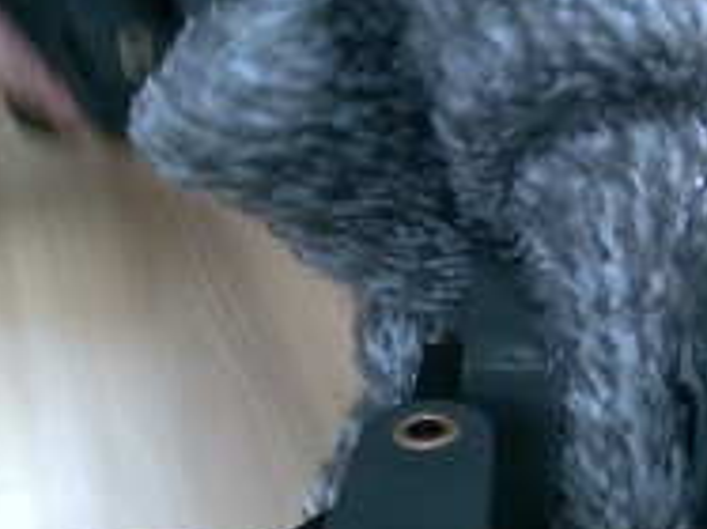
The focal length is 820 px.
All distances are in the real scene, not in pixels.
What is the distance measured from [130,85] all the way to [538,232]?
81 millimetres

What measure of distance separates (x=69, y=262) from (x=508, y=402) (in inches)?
9.01

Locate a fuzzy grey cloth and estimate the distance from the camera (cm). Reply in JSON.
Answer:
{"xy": [618, 85], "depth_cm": 7.8}

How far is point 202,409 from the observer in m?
0.25

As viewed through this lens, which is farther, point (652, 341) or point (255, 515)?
point (255, 515)

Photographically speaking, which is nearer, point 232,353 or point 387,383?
point 387,383

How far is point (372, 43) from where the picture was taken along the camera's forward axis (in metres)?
0.09

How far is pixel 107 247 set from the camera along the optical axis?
27.9 cm

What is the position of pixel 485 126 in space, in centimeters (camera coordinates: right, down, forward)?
(1.4, -1.4, 8.3)

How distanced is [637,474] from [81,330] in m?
0.22

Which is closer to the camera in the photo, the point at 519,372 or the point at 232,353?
the point at 519,372

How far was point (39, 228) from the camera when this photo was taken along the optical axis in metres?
0.29

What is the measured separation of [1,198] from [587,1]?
260 millimetres

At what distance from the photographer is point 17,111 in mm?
247

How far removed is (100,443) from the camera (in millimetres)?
250

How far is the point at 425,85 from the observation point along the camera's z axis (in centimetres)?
8.7

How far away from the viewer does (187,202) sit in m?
0.28

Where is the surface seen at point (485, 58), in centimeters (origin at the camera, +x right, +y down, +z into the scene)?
(1.3, -2.0, 8.0)
